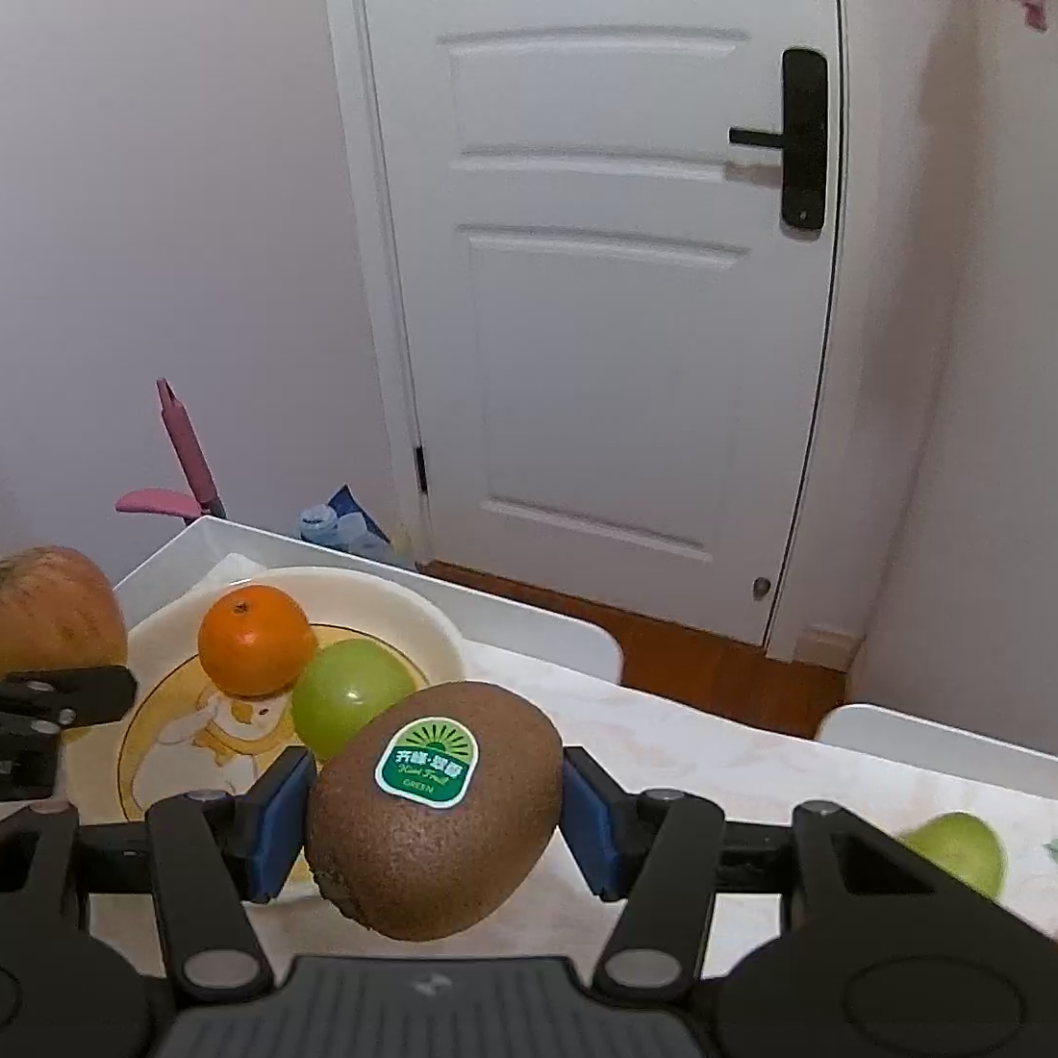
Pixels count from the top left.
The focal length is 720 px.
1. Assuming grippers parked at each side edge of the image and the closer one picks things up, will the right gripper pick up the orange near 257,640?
No.
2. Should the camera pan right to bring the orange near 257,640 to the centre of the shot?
No.
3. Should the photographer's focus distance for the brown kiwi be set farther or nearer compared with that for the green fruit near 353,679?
Nearer.
